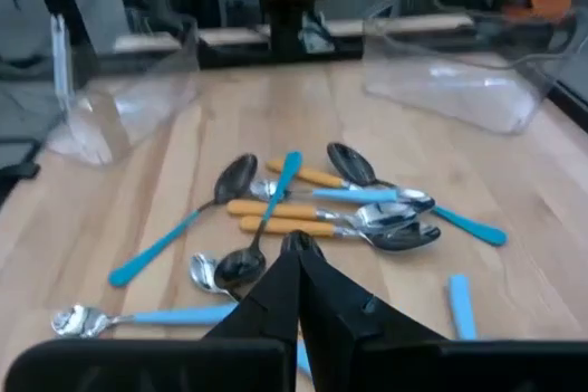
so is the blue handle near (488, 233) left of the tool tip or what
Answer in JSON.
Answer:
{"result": false}
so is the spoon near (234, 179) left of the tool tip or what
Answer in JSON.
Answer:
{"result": true}
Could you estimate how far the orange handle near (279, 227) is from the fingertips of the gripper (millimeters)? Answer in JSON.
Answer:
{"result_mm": 254}
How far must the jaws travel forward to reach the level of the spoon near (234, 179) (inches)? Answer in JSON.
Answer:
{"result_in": 11.4}
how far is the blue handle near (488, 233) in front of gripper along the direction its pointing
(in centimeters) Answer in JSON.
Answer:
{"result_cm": 21.6}
